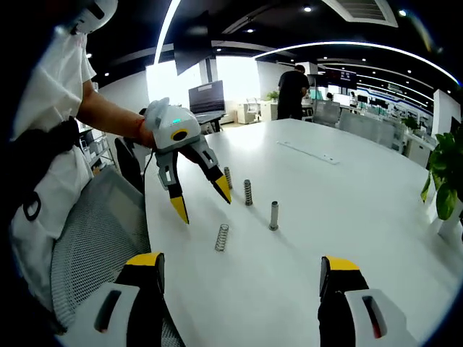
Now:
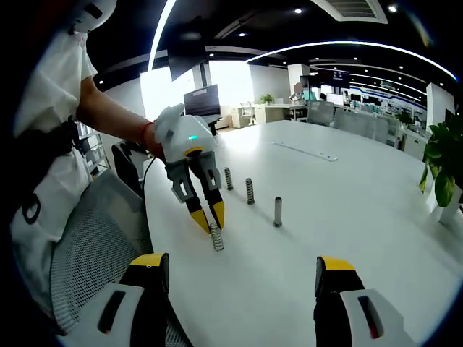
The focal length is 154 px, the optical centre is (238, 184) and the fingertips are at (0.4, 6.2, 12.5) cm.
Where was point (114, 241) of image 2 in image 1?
[113, 237]
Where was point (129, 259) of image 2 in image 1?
[127, 255]
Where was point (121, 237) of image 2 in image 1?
[121, 233]
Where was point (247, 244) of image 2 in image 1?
[243, 246]
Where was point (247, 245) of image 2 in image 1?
[242, 247]
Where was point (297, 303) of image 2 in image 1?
[294, 307]
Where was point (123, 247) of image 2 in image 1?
[122, 243]
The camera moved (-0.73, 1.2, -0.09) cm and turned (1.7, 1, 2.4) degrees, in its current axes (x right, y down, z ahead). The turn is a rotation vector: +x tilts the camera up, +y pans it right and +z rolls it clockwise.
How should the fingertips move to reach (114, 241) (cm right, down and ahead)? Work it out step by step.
Match in image 1: (113, 237)
Lens distortion: too large to triangulate
Estimated depth ≈ 20.3 cm
Right of the camera ≈ -23.0 cm
Down from the camera ≈ 10.6 cm
Offset = (right, down, depth) − fingertips = (-23.0, 10.6, 20.3) − (0.4, 6.2, 12.5) = (-23.4, 4.4, 7.8) cm
Between the fingers? no
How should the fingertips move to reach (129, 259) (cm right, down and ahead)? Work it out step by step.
Match in image 1: (127, 255)
Lens distortion: too large to triangulate
Estimated depth ≈ 20.2 cm
Right of the camera ≈ -19.7 cm
Down from the camera ≈ 13.4 cm
Offset = (right, down, depth) − fingertips = (-19.7, 13.4, 20.2) − (0.4, 6.2, 12.5) = (-20.1, 7.2, 7.7) cm
Between the fingers? no
